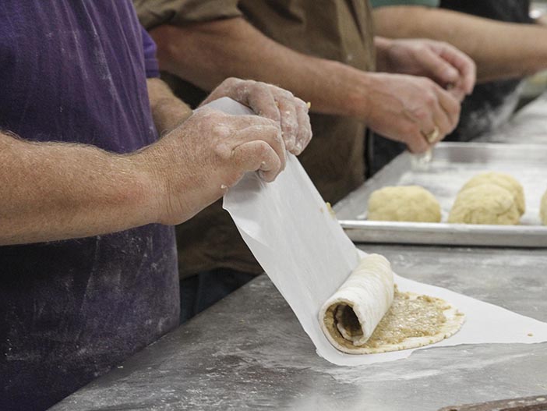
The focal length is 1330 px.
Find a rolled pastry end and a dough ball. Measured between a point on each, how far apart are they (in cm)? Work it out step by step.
Rolled pastry end: pixel (359, 302), depth: about 142.7 cm
Dough ball: pixel (404, 204), depth: about 192.8 cm
Offset in the image plane: about 13.5 cm
Depth offset = 192.8 - 142.7 = 50.1 cm
Total distance = sqrt(offset in the image plane^2 + depth offset^2) = sqrt(13.5^2 + 50.1^2) = 51.9 cm
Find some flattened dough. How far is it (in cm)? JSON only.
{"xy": [384, 313], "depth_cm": 150.3}
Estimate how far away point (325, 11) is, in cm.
213.6
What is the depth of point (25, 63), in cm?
139.3
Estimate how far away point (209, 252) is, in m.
2.116
